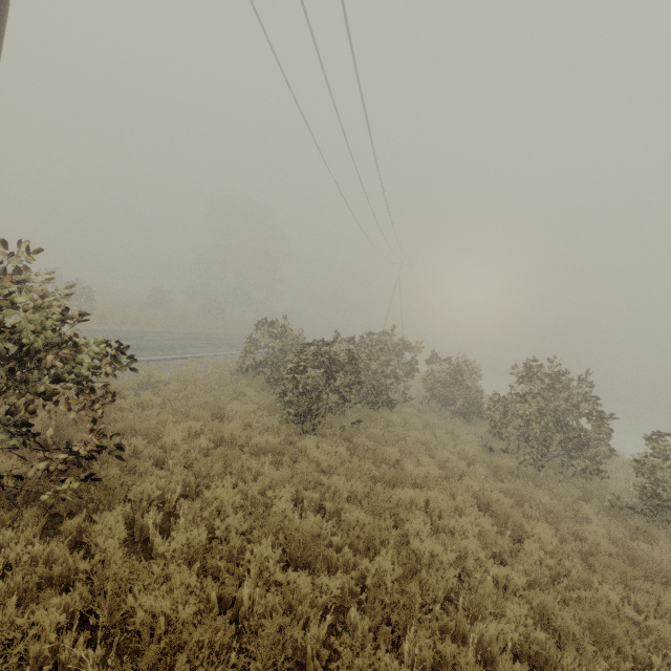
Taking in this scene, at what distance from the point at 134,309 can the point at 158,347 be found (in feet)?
63.7

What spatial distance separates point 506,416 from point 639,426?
3381cm

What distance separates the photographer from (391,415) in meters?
12.6

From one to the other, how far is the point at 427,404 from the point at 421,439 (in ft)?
22.0

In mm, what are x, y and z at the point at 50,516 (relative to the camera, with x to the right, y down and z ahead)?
(-4252, 2702, 5012)

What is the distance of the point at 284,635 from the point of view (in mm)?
3568

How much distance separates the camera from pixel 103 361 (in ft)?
17.9

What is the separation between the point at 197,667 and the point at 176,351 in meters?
16.1

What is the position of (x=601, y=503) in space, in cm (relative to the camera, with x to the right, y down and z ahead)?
(707, 448, 893)

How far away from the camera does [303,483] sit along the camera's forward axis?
275 inches

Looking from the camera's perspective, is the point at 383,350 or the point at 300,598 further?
the point at 383,350

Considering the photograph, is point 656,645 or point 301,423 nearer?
point 656,645

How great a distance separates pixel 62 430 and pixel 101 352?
2984 millimetres

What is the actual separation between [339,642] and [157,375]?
10143 millimetres

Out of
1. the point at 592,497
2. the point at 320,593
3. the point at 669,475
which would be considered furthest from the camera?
the point at 592,497

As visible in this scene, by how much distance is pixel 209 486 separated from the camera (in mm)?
6305

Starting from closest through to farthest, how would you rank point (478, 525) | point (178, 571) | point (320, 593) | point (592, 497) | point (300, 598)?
point (178, 571) < point (300, 598) < point (320, 593) < point (478, 525) < point (592, 497)

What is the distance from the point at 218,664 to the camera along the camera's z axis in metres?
3.48

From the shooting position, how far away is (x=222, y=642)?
3.34m

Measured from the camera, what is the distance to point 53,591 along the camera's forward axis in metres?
3.79

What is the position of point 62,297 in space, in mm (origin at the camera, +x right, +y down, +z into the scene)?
(-3695, -518, 4539)

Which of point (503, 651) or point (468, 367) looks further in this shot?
point (468, 367)

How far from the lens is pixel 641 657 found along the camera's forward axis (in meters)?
4.43
